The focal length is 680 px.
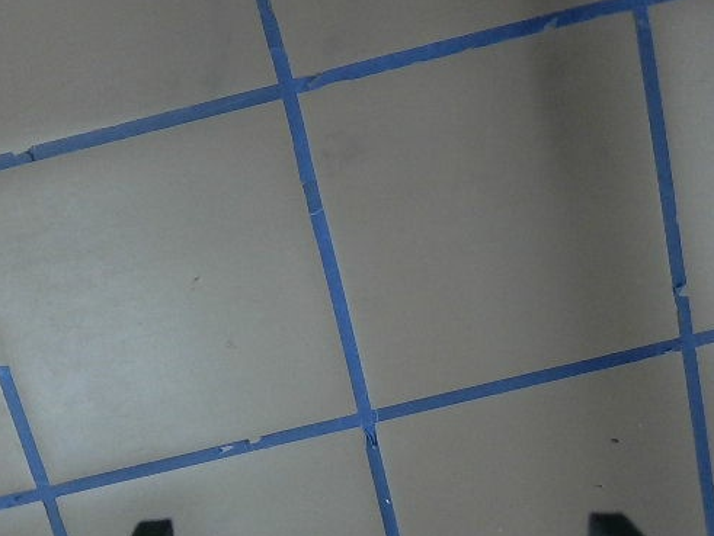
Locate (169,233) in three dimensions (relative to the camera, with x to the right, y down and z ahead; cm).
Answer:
(-13.0, -2.4, 46.4)

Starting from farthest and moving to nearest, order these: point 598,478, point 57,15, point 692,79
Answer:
1. point 598,478
2. point 692,79
3. point 57,15

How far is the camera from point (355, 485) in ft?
1.651

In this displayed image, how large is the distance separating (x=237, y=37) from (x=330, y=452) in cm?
29.9

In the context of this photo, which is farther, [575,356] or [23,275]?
[575,356]

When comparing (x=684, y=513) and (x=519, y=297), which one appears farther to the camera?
(x=684, y=513)

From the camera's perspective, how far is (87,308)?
0.470 m

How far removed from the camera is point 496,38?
45.5 centimetres

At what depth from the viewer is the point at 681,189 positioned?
0.479 metres

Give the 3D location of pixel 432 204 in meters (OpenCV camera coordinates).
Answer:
(0.052, -0.044, 0.471)

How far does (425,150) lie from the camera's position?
1.525 ft

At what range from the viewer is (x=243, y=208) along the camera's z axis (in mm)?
464

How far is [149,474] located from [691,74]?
1.551ft

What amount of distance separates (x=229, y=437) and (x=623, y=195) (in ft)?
1.078

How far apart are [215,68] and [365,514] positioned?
340 millimetres

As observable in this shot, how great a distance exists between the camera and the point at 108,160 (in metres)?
0.454

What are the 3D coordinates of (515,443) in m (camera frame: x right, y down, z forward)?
(0.117, 0.131, 0.505)

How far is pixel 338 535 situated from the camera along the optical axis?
0.509m

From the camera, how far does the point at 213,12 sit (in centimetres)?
44.2

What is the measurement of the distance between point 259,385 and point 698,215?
33.1 centimetres

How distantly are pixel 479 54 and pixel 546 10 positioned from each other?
0.051m

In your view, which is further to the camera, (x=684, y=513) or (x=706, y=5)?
(x=684, y=513)

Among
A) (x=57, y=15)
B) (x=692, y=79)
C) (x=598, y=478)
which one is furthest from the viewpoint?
(x=598, y=478)
